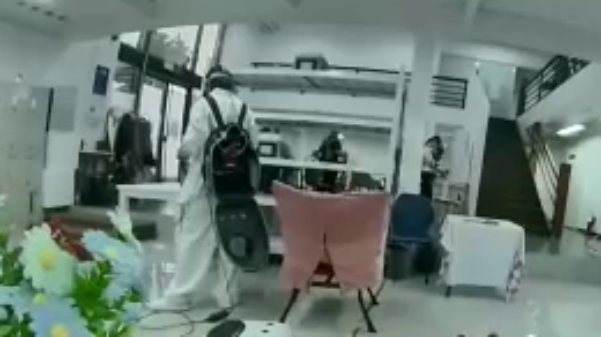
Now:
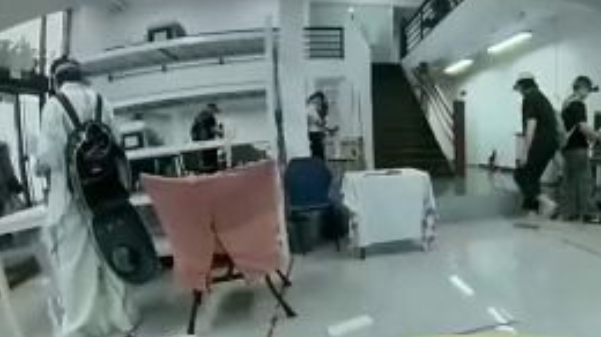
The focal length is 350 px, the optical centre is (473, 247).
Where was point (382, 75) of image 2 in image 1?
[497, 129]
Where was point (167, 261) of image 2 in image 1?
[276, 258]
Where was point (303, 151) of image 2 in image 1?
[414, 188]
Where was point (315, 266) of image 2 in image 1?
[402, 293]
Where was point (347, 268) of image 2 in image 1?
[431, 302]
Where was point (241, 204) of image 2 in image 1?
[352, 224]
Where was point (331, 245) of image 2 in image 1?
[421, 278]
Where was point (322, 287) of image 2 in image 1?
[404, 313]
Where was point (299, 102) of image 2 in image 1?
[418, 143]
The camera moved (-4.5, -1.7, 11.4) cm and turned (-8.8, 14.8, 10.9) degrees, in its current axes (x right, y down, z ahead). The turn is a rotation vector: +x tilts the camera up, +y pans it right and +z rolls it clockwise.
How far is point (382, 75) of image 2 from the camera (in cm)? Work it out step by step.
Match in image 1: (497, 129)
Lens distortion: too large to triangulate
Depth by eye ≈ 458.8 cm
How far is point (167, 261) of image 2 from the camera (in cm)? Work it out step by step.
Match in image 1: (276, 258)
Lens distortion: too large to triangulate
Depth by eye ≈ 266.7 cm
